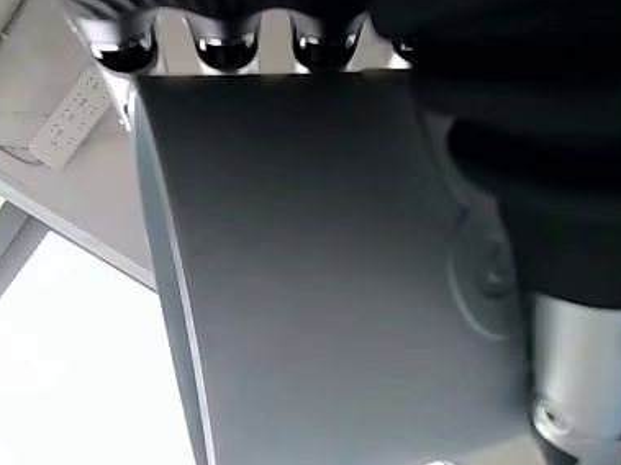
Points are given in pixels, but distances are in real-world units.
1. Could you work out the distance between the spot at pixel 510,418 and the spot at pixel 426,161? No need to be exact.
5 cm
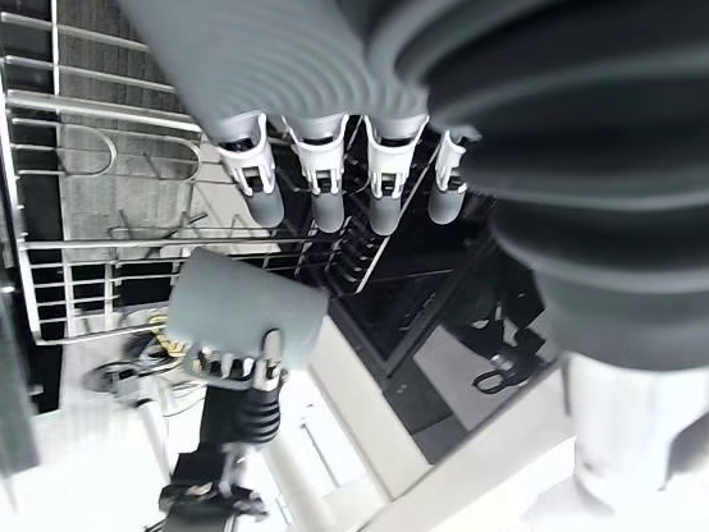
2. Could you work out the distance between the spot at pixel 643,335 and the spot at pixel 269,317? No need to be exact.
25 cm
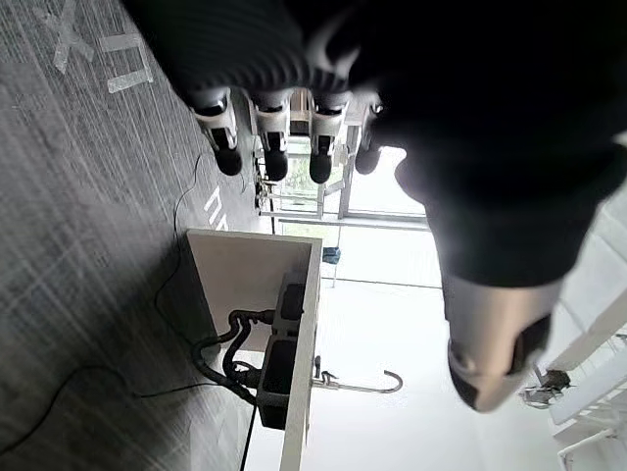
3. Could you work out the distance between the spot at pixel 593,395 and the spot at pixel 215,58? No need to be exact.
349 cm
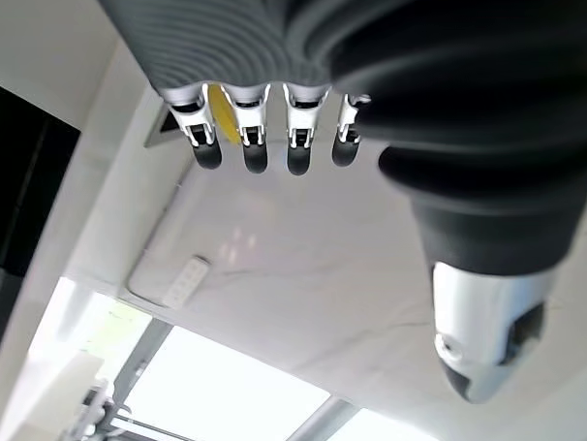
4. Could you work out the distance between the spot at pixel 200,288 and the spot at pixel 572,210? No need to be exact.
96 cm
